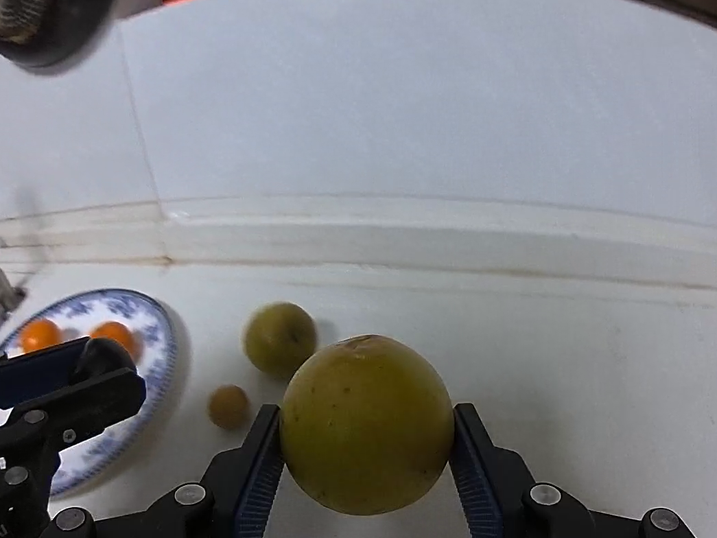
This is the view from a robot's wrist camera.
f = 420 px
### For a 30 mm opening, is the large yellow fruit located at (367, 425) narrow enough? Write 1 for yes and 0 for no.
0

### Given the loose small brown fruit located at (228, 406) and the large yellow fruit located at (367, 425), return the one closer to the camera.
the large yellow fruit

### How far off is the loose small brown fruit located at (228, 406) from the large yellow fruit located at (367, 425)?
16.9 cm

